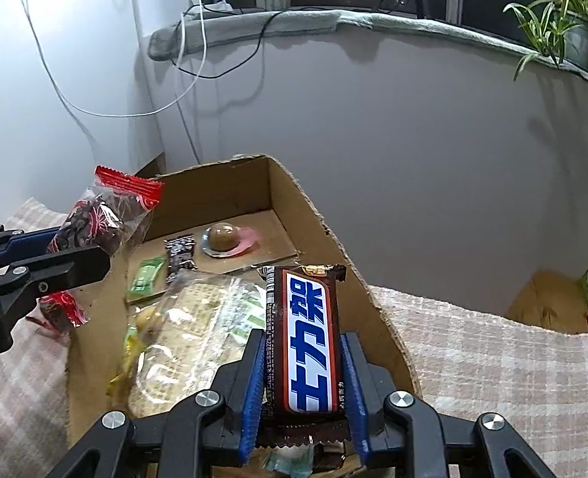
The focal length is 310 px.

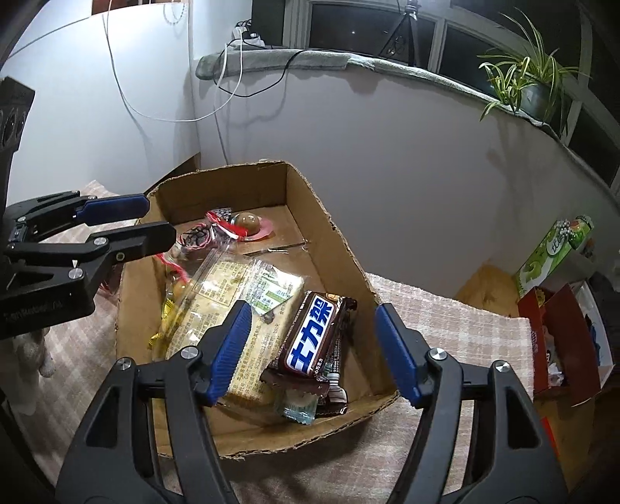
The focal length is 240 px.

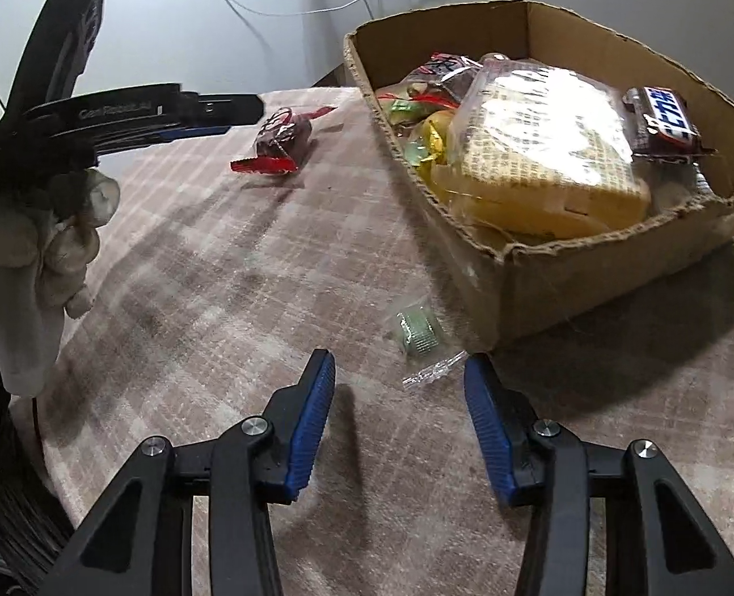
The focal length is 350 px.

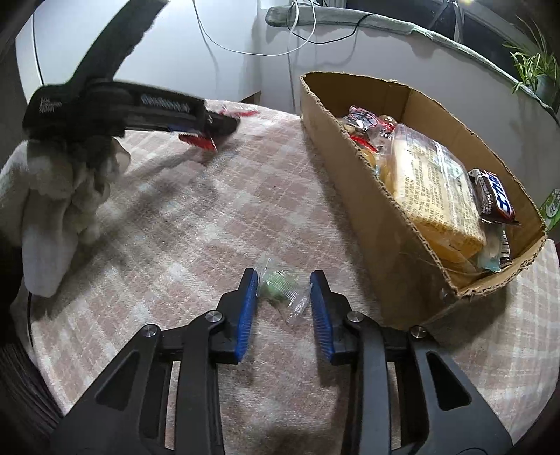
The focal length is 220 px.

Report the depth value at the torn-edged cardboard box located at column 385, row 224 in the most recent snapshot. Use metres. About 0.089m.
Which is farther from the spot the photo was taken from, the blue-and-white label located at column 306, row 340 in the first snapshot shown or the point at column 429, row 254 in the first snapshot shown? The point at column 429, row 254 in the first snapshot shown is further away.
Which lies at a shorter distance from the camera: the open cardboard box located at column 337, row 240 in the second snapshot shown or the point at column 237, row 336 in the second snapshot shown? The point at column 237, row 336 in the second snapshot shown sits closer.
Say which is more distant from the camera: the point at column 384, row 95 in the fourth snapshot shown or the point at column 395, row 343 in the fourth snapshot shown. My answer is the point at column 384, row 95 in the fourth snapshot shown.
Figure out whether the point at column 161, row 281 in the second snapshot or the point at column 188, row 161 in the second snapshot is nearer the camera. Looks like the point at column 161, row 281 in the second snapshot.
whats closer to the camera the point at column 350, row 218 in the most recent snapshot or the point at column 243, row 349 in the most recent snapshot The point at column 243, row 349 in the most recent snapshot is in front.
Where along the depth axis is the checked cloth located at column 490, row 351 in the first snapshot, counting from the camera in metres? It's 0.185m away.
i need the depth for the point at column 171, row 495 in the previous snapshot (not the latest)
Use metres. Depth: 0.059m.
